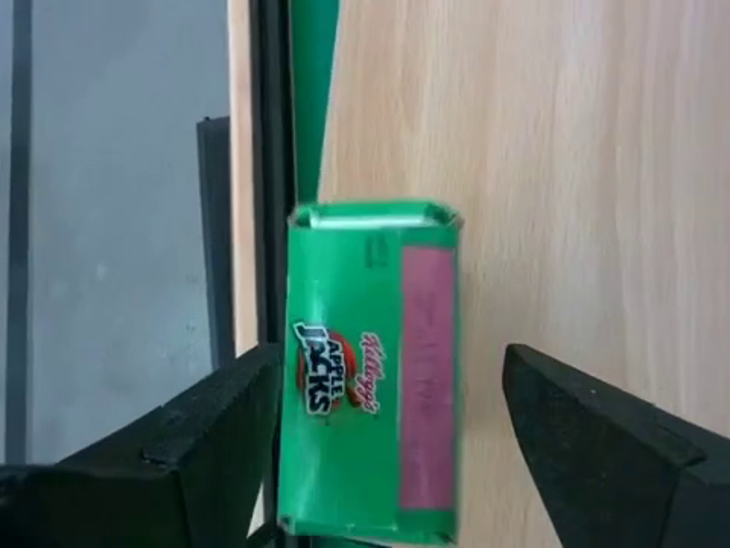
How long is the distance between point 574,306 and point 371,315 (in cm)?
14.4

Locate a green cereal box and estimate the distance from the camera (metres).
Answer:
[371,373], 0.105 metres

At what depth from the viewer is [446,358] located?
10.6 centimetres

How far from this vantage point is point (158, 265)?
48.88 inches

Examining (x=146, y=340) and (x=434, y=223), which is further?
(x=146, y=340)

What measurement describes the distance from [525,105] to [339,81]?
0.09 m

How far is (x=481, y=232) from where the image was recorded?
231 mm

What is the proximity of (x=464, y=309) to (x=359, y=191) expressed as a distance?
77mm

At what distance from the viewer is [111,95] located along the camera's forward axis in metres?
1.33

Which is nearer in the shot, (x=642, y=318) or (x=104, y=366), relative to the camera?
(x=642, y=318)

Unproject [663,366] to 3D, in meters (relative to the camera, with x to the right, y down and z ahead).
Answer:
(0.125, 0.039, 0.209)

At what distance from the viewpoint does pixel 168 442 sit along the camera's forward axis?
0.06m

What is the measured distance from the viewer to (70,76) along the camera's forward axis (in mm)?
1369

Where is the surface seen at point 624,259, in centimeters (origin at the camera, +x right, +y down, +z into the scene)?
(11.2, -0.6, 21.7)

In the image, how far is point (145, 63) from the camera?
131.5 centimetres

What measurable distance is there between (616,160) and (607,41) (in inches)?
2.19

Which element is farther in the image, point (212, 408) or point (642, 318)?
point (642, 318)

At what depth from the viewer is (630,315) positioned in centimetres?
21.4
